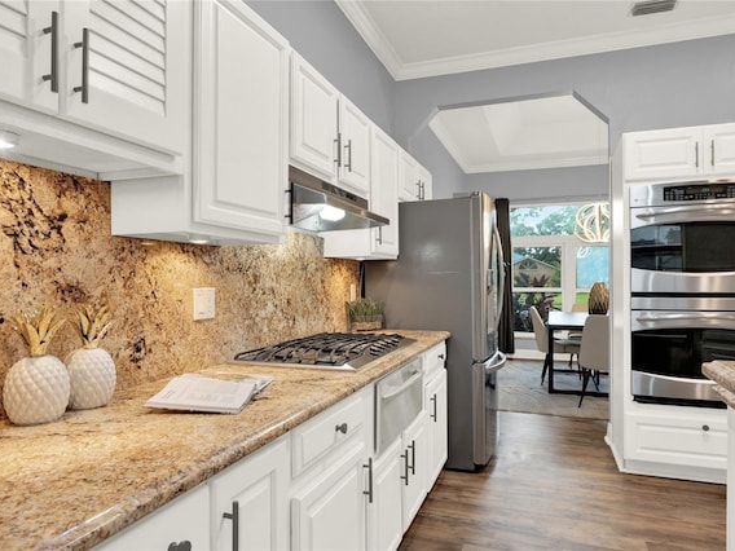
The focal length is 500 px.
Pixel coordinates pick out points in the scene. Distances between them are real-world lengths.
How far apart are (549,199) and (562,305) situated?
5.33ft

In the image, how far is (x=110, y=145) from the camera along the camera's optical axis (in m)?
1.12

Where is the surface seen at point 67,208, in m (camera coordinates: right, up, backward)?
(-0.81, 0.18, -1.35)

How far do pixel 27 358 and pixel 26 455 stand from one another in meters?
0.28

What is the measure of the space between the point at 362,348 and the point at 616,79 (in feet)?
9.62

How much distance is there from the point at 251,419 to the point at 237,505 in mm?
206

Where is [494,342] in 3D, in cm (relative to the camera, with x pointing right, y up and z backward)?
(92, -48, -360)

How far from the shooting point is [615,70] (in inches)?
144

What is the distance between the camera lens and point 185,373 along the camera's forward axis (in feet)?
5.83

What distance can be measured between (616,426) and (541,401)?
5.13ft

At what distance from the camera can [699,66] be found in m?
3.46

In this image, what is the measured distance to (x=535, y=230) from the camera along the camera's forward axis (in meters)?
7.69

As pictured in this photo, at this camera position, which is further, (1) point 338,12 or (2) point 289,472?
(1) point 338,12

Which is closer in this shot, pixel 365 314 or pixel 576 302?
pixel 365 314

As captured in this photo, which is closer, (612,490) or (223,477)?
(223,477)

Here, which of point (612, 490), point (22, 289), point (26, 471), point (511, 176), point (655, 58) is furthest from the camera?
point (511, 176)

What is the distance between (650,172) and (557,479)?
6.57ft

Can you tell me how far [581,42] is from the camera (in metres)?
3.68

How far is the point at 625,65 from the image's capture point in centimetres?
363

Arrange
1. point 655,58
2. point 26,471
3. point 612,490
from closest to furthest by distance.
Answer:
1. point 26,471
2. point 612,490
3. point 655,58

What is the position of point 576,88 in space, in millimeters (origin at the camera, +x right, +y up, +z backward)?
(1574, 1408, -3764)

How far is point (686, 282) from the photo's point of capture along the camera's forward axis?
119 inches

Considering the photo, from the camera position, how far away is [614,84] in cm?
366
